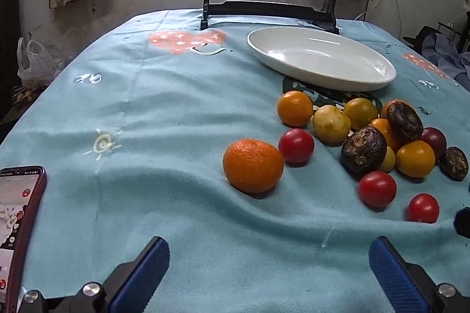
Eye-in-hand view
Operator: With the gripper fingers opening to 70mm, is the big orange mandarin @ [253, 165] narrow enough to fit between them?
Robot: yep
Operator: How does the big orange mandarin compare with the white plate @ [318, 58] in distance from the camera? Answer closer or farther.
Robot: closer
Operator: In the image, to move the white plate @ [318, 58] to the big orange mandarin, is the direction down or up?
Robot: down
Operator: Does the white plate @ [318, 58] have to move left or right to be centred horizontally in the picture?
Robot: left
